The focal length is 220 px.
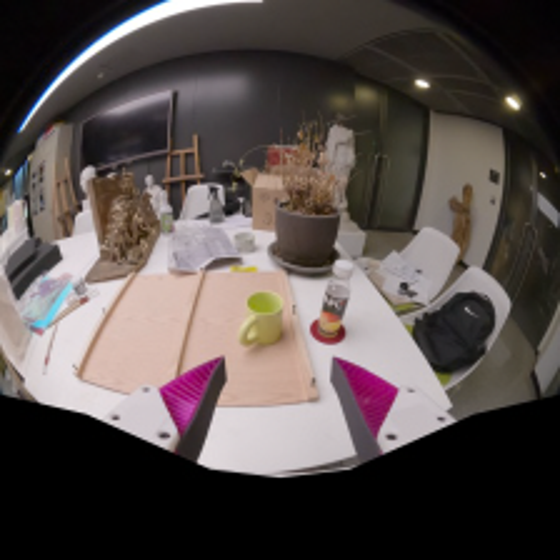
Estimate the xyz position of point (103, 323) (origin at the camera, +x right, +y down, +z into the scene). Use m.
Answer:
(-0.497, 0.126, 0.445)

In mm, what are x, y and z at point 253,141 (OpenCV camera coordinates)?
(-332, -1651, 2234)

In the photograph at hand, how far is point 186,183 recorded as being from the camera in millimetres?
2323

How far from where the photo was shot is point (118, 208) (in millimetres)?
696

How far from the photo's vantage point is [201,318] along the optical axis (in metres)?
0.528

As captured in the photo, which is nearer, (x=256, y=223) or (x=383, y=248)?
(x=256, y=223)

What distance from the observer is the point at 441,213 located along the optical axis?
3001 millimetres

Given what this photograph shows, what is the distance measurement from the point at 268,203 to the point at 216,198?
308 millimetres

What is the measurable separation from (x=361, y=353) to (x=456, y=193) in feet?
12.688

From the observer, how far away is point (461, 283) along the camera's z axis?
0.849m

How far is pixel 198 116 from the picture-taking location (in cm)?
189.7

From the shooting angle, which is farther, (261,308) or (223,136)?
(223,136)

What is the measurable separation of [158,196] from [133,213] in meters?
1.633

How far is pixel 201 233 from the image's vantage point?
0.965m

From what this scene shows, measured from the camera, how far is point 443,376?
0.661 meters

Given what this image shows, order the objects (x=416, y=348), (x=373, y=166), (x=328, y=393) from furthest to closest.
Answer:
1. (x=373, y=166)
2. (x=416, y=348)
3. (x=328, y=393)

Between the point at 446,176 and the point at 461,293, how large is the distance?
131.95 inches
